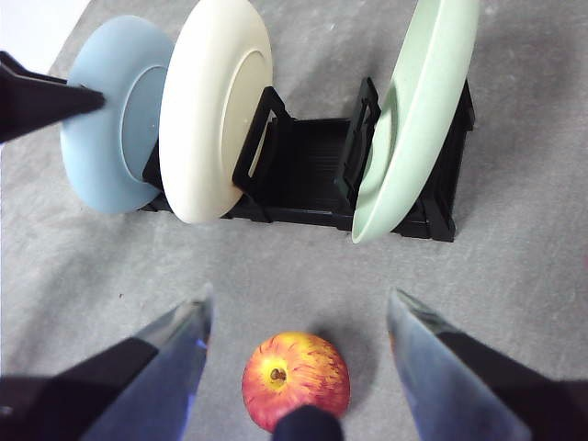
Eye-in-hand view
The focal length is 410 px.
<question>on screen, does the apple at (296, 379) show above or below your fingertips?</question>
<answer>Below.</answer>
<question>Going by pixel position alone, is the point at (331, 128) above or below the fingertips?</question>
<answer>Above.</answer>
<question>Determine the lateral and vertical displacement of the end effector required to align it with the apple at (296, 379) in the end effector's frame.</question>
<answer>Left 0.3 cm, down 12.4 cm.</answer>
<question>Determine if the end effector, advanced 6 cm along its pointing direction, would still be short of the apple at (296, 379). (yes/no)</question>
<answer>Yes.</answer>
